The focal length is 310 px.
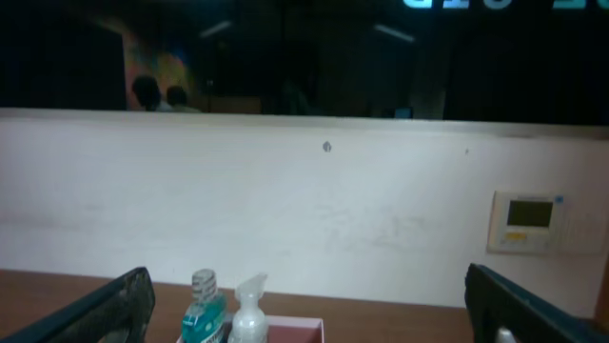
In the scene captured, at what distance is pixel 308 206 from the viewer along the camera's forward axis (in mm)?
657

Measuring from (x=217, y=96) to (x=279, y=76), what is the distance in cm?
13.7

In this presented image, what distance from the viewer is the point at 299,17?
602mm

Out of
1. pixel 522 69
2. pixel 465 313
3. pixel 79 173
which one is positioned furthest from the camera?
pixel 79 173

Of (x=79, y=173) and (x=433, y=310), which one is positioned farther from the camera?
(x=79, y=173)

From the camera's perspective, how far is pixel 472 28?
22.58 inches

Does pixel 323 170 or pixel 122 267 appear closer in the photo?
pixel 323 170

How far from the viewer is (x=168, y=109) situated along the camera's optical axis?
0.660 m

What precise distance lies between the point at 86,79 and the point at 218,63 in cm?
29.9

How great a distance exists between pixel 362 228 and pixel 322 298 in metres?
0.180

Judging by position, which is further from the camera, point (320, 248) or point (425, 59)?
point (320, 248)

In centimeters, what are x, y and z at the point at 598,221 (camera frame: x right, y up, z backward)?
(58.8, -10.2, -60.8)

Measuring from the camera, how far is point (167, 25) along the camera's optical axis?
2.065ft

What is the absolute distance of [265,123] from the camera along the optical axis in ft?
2.090

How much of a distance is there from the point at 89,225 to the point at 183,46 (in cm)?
46.4

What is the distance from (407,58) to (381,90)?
0.076m

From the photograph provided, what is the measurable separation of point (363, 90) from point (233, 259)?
0.459 meters

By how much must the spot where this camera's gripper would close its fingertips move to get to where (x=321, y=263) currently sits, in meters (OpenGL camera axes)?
(0.043, -0.169, -0.581)

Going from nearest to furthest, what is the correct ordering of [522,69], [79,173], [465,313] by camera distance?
[522,69], [465,313], [79,173]

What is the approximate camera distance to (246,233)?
26.79 inches

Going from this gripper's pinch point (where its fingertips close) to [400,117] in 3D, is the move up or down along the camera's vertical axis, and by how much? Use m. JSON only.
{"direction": "up", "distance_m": 0.140}

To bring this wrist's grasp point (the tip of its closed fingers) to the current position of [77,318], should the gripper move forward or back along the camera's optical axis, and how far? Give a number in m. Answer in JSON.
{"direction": "back", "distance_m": 0.029}

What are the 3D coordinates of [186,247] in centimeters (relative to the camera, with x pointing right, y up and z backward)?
(-26.0, -17.4, -69.9)

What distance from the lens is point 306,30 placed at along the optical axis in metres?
0.605

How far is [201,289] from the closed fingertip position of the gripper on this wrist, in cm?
35.0

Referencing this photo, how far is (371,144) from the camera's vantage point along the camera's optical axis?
62.4 centimetres

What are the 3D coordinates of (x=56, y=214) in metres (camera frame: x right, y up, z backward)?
(-0.574, -0.104, -0.716)
